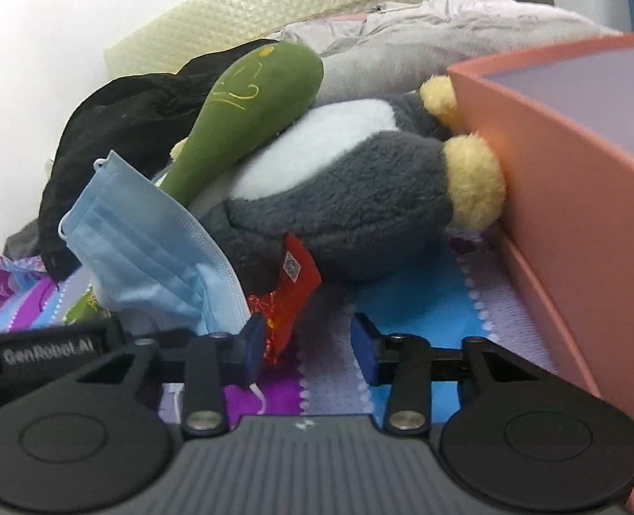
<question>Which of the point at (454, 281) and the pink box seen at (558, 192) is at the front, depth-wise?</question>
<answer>That's the pink box seen at (558, 192).</answer>
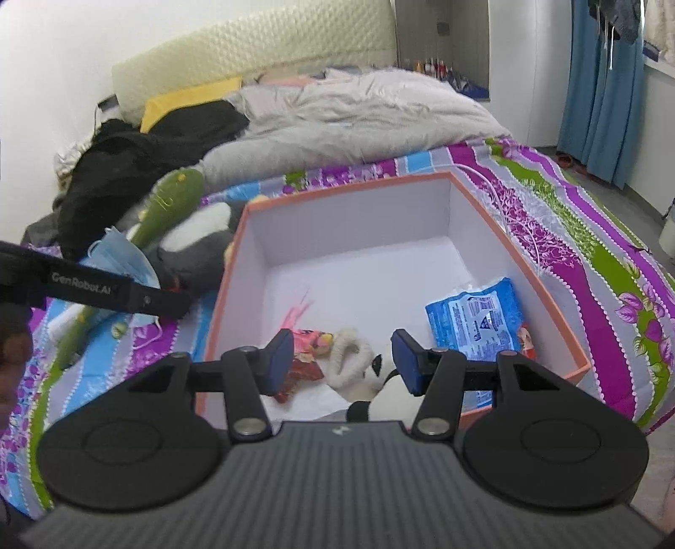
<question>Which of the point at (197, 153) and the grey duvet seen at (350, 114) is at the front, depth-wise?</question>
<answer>That's the point at (197, 153).</answer>
